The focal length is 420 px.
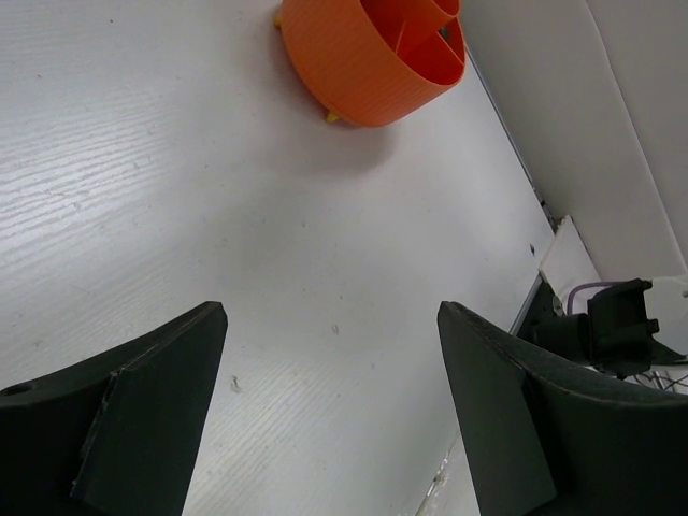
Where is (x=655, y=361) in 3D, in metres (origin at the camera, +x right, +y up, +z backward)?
(0.303, -0.096, -0.409)

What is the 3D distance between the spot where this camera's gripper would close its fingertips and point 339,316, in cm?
18.0

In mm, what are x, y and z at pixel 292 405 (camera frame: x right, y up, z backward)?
(-36, -95, -282)

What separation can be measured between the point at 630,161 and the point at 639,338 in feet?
1.131

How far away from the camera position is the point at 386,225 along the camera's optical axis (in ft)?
1.287

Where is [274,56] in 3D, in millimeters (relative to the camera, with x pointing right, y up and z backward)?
(-60, 172, -346)

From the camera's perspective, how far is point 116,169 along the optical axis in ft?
0.791

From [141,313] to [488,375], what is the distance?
19.8 cm

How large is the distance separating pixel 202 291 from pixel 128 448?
0.182m

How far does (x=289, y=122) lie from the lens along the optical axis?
34.1 centimetres

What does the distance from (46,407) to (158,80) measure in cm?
26.5

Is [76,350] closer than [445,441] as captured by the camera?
Yes

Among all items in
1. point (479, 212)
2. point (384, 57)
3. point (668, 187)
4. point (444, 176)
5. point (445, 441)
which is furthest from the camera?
point (668, 187)

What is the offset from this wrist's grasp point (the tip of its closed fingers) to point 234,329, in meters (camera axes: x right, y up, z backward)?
(-0.065, -0.025, -0.118)

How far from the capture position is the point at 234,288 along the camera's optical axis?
274mm

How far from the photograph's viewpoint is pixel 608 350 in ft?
1.410

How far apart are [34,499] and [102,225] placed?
0.643 ft

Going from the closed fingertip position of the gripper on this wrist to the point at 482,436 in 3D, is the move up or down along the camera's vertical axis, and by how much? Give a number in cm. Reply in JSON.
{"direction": "down", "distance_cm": 2.7}

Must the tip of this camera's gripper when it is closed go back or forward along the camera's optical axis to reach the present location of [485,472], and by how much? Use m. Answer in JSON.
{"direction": "back", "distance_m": 0.047}

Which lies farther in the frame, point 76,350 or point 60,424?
point 76,350

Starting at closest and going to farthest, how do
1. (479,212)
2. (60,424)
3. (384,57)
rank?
(60,424)
(384,57)
(479,212)

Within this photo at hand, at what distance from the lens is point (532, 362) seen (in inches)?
3.47

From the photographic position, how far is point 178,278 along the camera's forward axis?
251 millimetres

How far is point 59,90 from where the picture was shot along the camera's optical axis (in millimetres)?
230

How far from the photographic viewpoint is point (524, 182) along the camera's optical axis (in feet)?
2.093

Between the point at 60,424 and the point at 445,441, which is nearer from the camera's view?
the point at 60,424

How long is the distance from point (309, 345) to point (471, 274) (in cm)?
24.2
